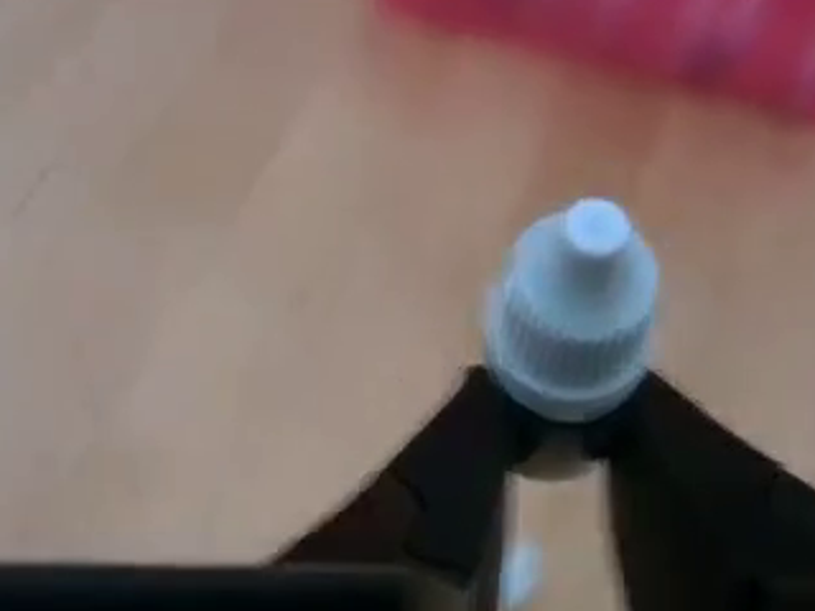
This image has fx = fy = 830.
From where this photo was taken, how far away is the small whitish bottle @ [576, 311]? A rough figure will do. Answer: ~8 centimeters.
